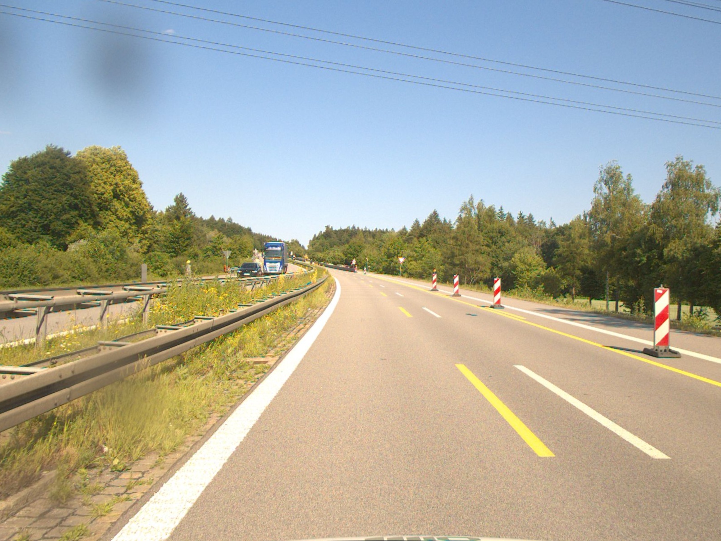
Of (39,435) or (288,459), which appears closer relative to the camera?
(39,435)

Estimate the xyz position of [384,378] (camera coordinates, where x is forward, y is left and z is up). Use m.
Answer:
(10.50, -0.34, -1.49)

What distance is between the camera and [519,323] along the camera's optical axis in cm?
2098

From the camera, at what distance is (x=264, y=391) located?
30.7 feet

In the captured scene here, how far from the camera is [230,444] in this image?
6.58m

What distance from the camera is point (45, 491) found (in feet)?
16.5

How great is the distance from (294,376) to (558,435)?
16.0 ft

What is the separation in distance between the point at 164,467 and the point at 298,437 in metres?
1.42

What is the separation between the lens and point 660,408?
321 inches

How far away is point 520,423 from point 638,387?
3.02 meters

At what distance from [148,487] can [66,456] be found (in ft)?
2.56

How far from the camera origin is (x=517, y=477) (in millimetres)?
5454

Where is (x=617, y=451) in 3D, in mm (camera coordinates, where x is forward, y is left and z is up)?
(6267, -2231, -1499)

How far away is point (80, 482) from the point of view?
5.18m

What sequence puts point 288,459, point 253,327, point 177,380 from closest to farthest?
point 288,459 → point 177,380 → point 253,327

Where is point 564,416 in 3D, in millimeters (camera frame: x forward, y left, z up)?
(7700, -2177, -1486)

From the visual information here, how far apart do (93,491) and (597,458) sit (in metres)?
3.96

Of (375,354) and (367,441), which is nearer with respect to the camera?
(367,441)

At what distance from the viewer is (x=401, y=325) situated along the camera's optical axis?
20.2 meters

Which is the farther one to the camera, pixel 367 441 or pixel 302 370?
pixel 302 370

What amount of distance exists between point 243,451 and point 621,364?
302 inches

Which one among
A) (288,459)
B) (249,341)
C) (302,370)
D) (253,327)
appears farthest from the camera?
(253,327)

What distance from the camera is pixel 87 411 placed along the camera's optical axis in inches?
243
